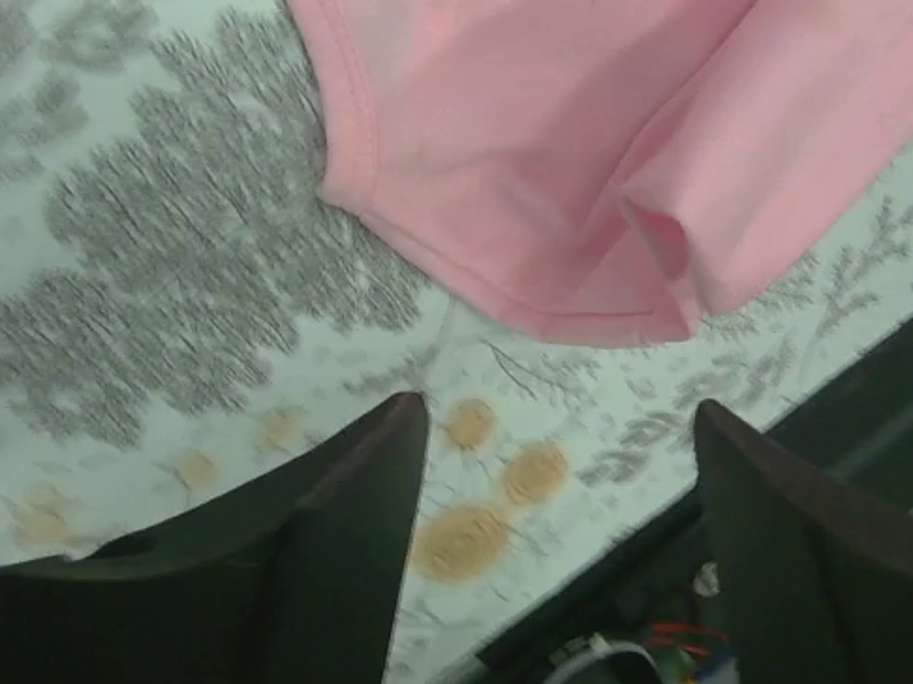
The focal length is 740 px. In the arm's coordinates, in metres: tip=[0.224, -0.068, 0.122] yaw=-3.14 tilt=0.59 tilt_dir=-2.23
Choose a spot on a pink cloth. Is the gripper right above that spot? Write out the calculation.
Pink cloth: pixel (615, 85)
Where the gripper would land: (431, 251)
Error right in the picture ≈ 0.064 m
Error up in the picture ≈ 0.050 m
Picture right, in the arm's axes = (cos(yaw), sin(yaw)) = (cos(-3.14), sin(-3.14)) = (-1.000, -0.002)
Picture up, in the arm's axes = (-sin(yaw), cos(yaw)) = (0.002, -1.000)
Move = error right × picture right + error up × picture up = 0.064 × (-1.000, -0.002) + 0.050 × (0.002, -1.000) = (-0.064, -0.050) m
Target = tip + move = (0.224, -0.068) + (-0.064, -0.050) = (0.160, -0.118) m
Length of the move = √((-0.064)² + (-0.050)²) = 0.081 m
Lined up (within 0.02 m)? 0.081 ≥ 0.02, so no
